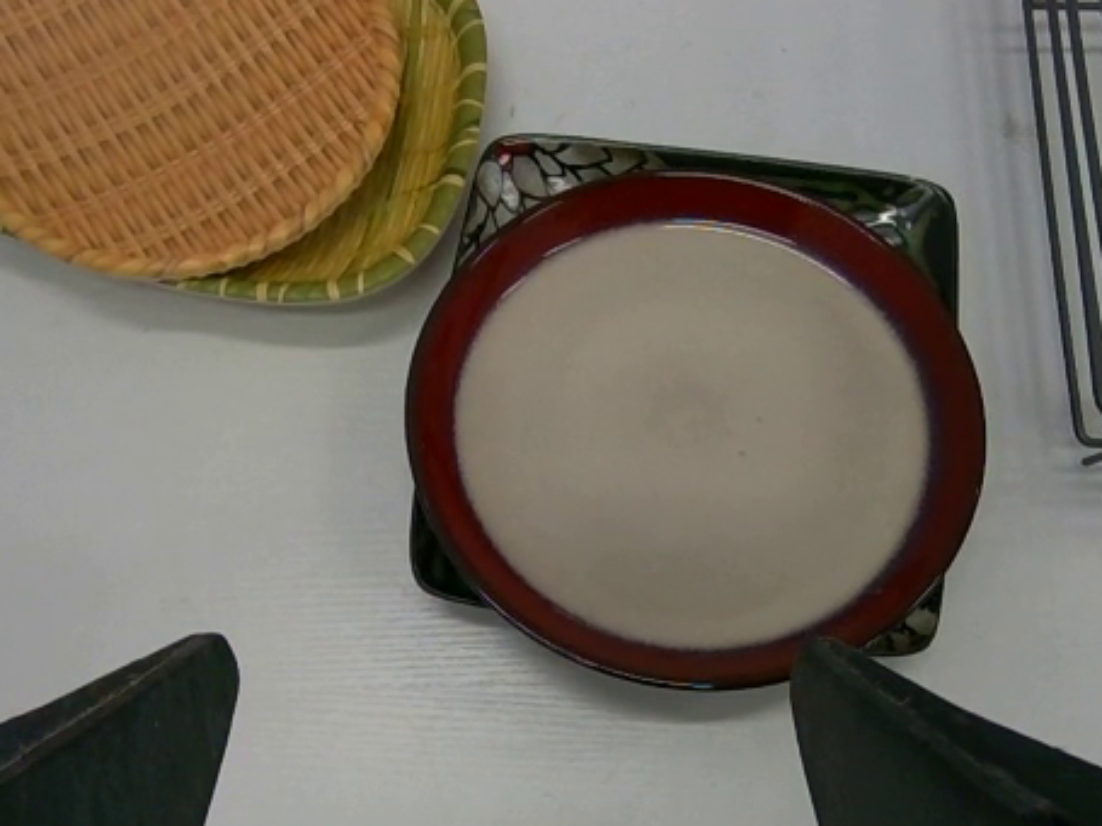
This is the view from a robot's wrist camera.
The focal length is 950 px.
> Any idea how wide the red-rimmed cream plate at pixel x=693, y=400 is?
7.9 in
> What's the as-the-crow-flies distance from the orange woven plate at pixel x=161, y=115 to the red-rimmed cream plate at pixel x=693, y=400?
9.5 in
